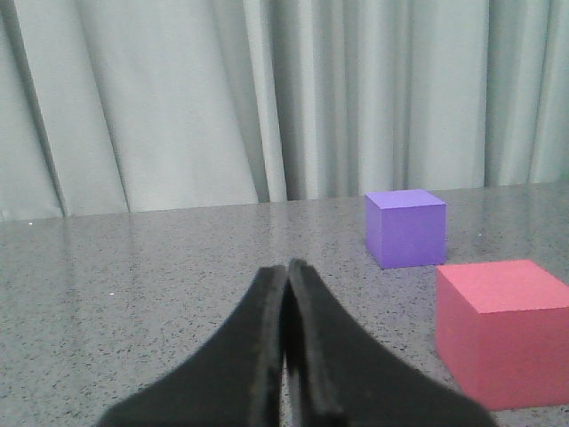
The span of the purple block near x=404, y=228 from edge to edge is 7.7 centimetres.
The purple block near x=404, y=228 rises 6.0 centimetres from the work surface.
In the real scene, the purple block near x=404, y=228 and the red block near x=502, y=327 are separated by 18.5 centimetres, point to point.
